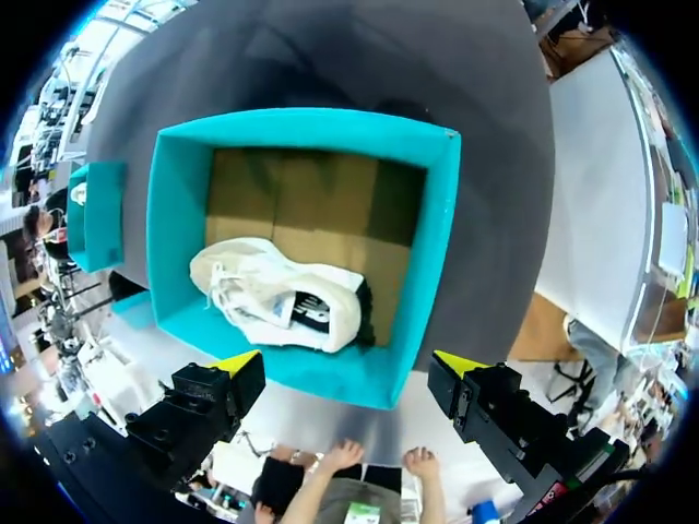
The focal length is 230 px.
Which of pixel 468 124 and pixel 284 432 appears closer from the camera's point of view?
pixel 468 124

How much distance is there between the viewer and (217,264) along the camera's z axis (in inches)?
11.19

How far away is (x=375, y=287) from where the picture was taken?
13.48 inches

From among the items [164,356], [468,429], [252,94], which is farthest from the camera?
[164,356]

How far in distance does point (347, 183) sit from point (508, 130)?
0.284 m

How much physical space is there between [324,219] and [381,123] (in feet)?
0.582

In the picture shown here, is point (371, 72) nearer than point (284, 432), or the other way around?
point (371, 72)

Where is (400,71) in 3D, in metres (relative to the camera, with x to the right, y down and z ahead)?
(0.083, -0.310, 0.261)

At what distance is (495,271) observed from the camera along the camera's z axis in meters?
0.313

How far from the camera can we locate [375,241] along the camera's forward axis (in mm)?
328

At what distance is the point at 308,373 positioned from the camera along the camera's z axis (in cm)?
26.8

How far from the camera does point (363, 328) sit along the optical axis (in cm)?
35.8

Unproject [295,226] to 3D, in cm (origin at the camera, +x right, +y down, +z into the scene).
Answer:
(-7.9, -6.1, 34.0)

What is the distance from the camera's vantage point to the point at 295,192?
32.9cm

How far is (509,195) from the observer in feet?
0.927

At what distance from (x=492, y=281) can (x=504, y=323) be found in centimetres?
8.8

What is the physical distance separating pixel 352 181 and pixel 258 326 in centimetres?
23.6

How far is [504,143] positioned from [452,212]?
23.3 centimetres

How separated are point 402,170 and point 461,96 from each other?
172 millimetres

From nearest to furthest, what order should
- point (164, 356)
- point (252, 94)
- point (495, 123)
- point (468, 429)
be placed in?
point (468, 429) < point (495, 123) < point (252, 94) < point (164, 356)

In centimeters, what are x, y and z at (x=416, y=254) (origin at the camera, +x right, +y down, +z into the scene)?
(8.6, -1.5, 28.2)

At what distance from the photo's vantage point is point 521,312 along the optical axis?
31.9cm
